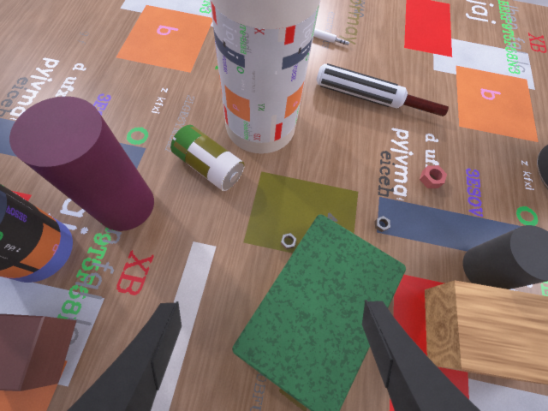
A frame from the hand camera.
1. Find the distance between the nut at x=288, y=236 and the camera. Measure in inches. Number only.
8.8
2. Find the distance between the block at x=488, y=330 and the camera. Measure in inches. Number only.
6.8
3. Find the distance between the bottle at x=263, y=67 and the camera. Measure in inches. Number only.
6.8
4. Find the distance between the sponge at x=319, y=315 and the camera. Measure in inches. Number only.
7.1
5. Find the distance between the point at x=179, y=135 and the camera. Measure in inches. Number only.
8.8
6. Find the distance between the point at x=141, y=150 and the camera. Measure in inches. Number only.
9.7
